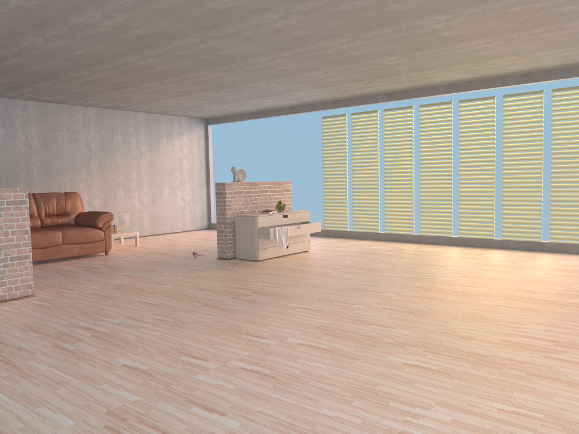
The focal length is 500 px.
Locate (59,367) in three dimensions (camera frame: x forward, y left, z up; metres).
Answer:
(2.96, 1.36, -0.89)

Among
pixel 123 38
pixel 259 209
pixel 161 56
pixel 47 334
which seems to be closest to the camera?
pixel 47 334

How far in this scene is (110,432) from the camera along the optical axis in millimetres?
2165

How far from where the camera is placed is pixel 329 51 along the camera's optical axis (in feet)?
18.1

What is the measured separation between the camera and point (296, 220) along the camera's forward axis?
23.7ft

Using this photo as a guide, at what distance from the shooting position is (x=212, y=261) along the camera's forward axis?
6.72 metres

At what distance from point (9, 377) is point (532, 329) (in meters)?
3.32

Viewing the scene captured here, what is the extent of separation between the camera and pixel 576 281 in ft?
16.4

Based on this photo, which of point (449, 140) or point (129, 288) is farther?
point (449, 140)

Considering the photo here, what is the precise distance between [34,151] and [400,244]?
6233 millimetres

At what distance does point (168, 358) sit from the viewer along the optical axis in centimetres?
306

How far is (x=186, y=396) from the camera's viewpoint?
2.51 meters

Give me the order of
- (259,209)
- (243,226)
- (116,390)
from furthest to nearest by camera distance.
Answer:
(259,209), (243,226), (116,390)

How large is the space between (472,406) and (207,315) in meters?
2.28

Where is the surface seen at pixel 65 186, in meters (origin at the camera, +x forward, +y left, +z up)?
(8.79, 3.93, 0.53)

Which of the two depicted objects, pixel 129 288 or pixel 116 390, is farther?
pixel 129 288

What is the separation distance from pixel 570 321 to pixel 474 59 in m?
3.58

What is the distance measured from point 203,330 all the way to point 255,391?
3.81 feet

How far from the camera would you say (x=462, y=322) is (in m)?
3.68

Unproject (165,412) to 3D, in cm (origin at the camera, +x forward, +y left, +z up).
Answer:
(235, 58, -91)

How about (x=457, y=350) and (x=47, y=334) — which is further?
(x=47, y=334)

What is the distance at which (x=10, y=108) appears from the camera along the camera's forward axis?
8.06 metres

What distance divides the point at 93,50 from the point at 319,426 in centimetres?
462
